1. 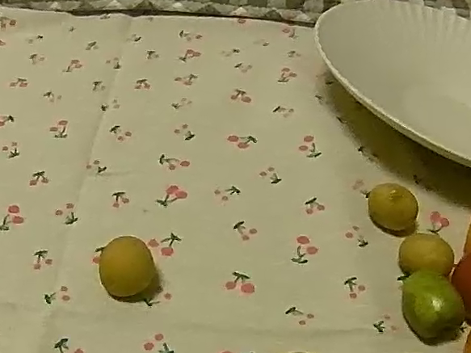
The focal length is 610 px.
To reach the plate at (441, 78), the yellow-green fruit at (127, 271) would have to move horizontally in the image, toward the right.
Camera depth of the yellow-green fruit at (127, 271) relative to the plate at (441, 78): closer.
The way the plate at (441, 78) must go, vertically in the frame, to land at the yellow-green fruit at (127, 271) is down.
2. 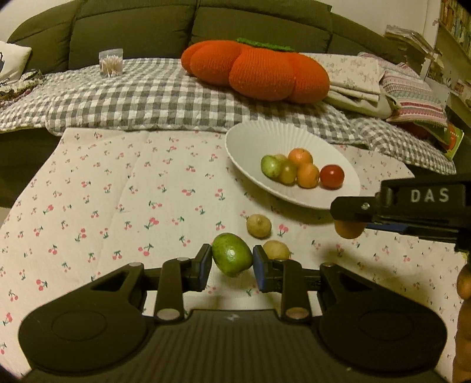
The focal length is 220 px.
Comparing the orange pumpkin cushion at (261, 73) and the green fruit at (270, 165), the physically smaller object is the green fruit.
